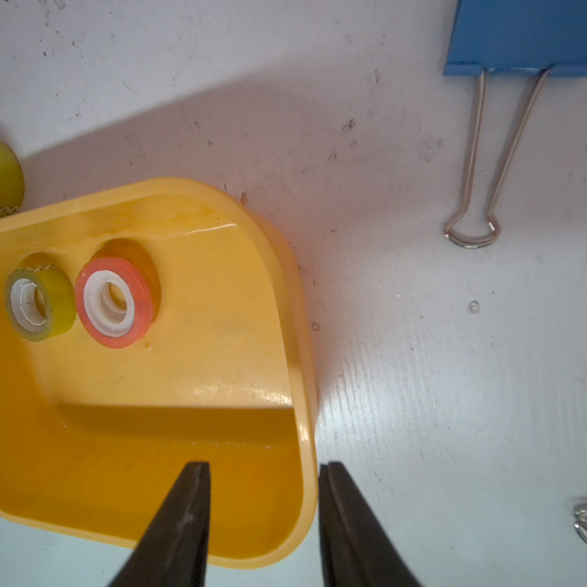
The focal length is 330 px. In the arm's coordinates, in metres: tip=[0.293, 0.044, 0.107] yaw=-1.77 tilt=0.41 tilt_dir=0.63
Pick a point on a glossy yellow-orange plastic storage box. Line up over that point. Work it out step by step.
Glossy yellow-orange plastic storage box: at (75, 424)
Going straight down, the gripper lands at: (303, 417)
Offset right in the picture ≈ -0.200 m
Offset up in the picture ≈ -0.078 m
Picture right, in the arm's axes = (cos(yaw), sin(yaw)) = (cos(-1.77), sin(-1.77)) = (-0.198, -0.980)
Picture up, in the arm's axes = (-sin(yaw), cos(yaw)) = (0.980, -0.198)
Move = offset right × picture right + offset up × picture up = -0.200 × (-0.198, -0.980) + (-0.078) × (0.980, -0.198) = (-0.037, 0.211) m
Goal = tip + move = (0.293, 0.044) + (-0.037, 0.211) = (0.256, 0.255) m
Length of the move = √((-0.037)² + 0.211²) = 0.214 m
Already lined up (within 0.02 m)? 0.214 ≥ 0.02, so no
